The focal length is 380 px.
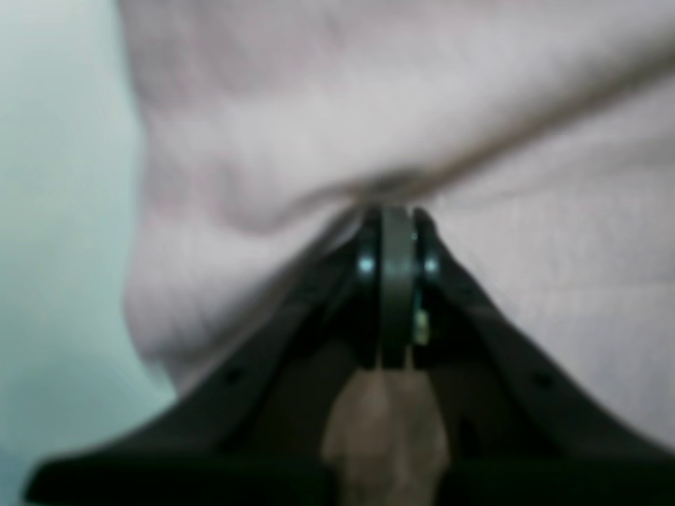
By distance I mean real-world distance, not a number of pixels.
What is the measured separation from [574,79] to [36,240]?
0.523 ft

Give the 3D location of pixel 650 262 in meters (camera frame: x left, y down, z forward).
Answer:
(-0.103, 0.003, 0.112)

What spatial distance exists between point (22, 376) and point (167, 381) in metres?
0.05

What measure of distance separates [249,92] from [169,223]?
44mm

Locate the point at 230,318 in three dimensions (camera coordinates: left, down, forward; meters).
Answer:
(0.033, 0.021, 0.126)

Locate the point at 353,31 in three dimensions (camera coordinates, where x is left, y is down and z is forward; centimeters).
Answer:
(-0.4, -5.7, 9.9)

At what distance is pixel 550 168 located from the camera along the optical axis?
0.11 m

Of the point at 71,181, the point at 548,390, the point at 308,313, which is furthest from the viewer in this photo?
the point at 71,181

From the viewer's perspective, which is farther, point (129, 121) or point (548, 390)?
point (129, 121)

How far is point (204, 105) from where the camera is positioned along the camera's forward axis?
108 mm

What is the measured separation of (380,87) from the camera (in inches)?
4.05

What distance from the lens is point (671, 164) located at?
10.3cm

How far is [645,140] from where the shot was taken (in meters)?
0.10

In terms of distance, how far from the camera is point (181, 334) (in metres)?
0.13

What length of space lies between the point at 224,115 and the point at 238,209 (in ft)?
0.08

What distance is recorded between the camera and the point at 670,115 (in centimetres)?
9.9

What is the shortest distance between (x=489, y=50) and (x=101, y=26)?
99 millimetres

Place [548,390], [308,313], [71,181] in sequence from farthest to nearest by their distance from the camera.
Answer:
[71,181], [308,313], [548,390]

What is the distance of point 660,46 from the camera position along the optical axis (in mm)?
93

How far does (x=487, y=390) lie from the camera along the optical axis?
0.221 feet

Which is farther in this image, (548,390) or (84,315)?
(84,315)

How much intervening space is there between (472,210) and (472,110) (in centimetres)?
2.8

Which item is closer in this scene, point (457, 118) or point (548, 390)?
point (548, 390)
